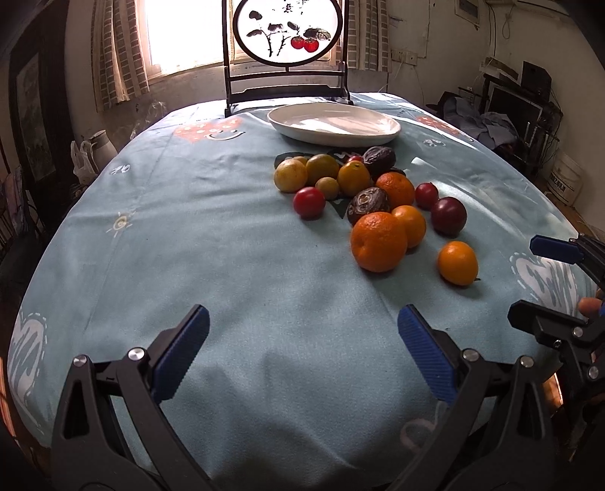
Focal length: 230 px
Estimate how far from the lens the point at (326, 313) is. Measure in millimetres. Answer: 150
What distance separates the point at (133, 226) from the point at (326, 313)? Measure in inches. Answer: 9.1
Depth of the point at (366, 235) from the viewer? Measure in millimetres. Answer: 160
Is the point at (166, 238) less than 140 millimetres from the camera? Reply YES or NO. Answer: NO.
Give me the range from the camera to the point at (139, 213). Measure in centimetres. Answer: 23.3
